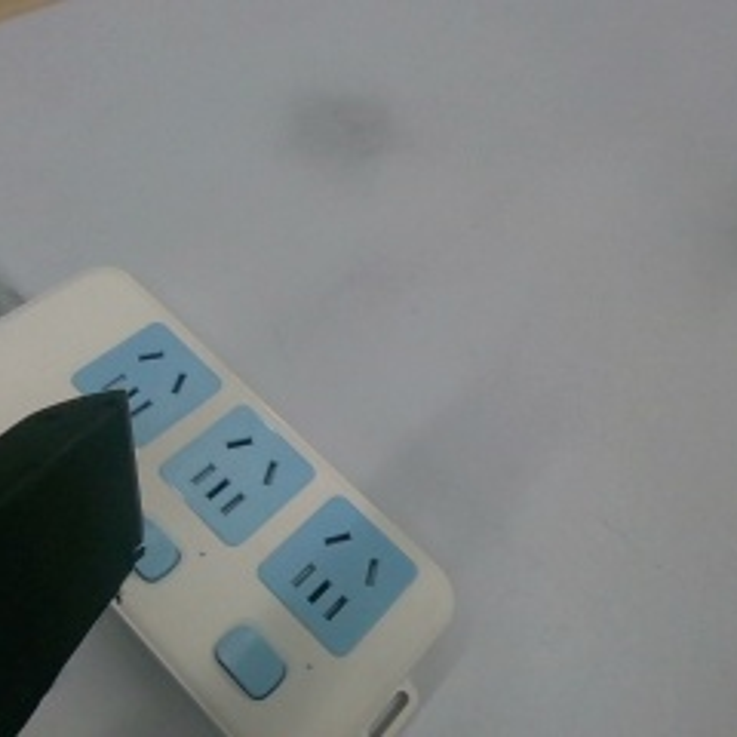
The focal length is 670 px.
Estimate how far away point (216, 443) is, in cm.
20.2
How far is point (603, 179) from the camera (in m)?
0.346
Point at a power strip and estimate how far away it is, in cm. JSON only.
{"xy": [287, 600], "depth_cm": 18.1}
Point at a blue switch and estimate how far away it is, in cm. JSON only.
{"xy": [247, 655], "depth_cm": 17.1}
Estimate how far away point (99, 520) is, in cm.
7.8
